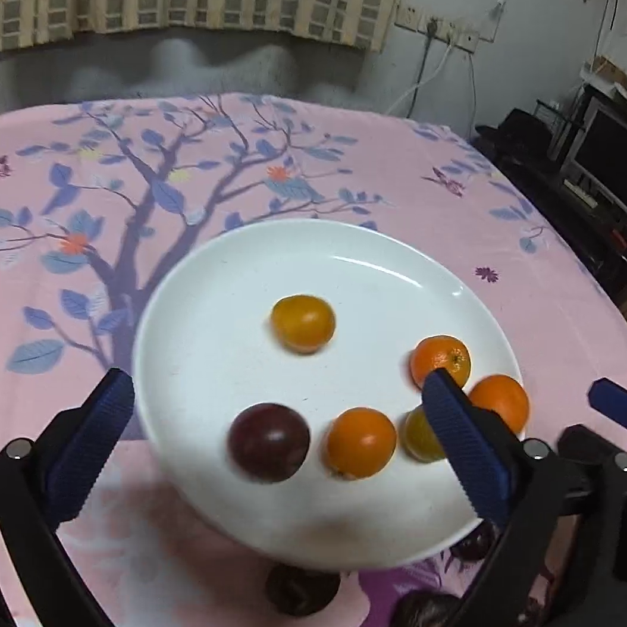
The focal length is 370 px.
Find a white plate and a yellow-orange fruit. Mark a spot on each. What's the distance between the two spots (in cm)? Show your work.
White plate: at (223, 357), depth ~ 22.8 cm
Yellow-orange fruit: at (302, 323), depth ~ 22.2 cm
Gap in the image plane ~ 5.5 cm
Depth gap = 22.8 - 22.2 = 0.6 cm
Total distance = sqrt(gap in the image plane**2 + depth gap**2) = sqrt(5.5**2 + 0.6**2) = 5.5 cm
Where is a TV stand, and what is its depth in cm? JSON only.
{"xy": [583, 226], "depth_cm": 77.0}
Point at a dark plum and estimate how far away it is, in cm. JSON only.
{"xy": [269, 442], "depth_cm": 15.7}
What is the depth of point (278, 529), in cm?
14.6
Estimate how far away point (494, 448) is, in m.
0.067
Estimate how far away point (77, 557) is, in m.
0.124
